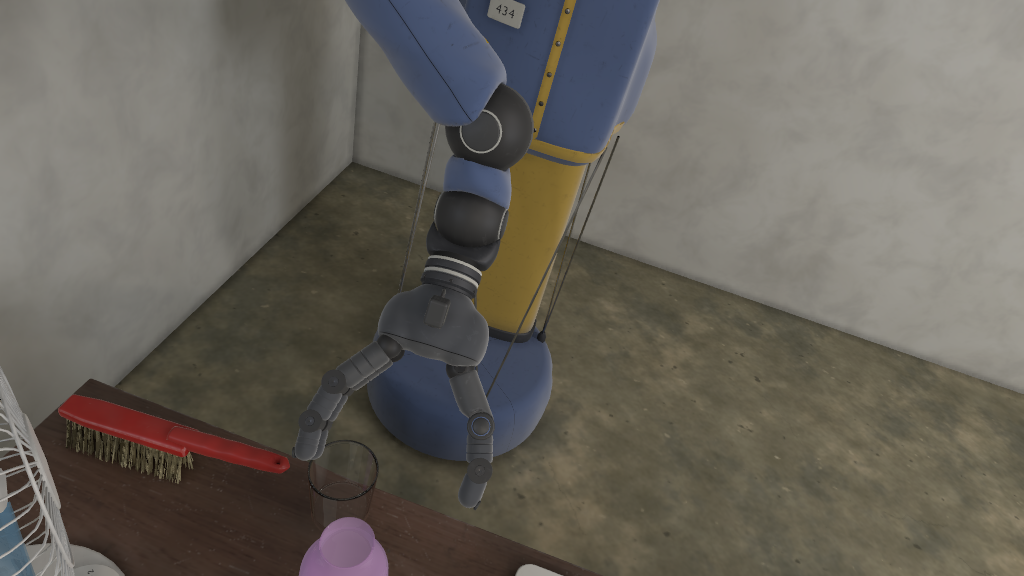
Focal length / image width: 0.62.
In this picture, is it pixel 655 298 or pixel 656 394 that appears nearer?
pixel 656 394

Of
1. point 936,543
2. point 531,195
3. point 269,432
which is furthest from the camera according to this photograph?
point 936,543

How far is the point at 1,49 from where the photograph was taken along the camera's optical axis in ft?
3.643

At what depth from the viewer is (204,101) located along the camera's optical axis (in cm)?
169.2

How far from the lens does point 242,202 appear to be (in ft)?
6.728

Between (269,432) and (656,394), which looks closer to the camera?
(269,432)

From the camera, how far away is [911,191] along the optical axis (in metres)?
2.252

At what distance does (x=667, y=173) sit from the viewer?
2457 mm

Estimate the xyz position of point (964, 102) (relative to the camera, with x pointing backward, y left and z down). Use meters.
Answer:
(-2.045, -1.447, -0.593)

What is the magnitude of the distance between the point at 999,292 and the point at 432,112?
2.593 metres

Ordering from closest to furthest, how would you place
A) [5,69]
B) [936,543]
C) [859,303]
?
[5,69] → [936,543] → [859,303]

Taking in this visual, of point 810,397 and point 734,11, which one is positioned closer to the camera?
point 734,11

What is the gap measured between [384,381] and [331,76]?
1.238 metres

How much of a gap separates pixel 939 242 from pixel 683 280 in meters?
0.921

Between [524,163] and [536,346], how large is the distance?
610 mm

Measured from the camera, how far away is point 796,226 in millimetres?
2444

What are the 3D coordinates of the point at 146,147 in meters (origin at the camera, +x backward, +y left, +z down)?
(-1.540, 0.881, -0.339)

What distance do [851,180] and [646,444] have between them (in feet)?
3.991

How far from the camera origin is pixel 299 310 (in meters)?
2.094

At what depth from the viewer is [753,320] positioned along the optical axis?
2.586 metres

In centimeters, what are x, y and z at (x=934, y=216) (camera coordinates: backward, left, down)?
(-228.2, -150.8, -25.5)

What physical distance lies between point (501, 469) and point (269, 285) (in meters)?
1.002

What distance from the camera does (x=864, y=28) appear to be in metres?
1.998
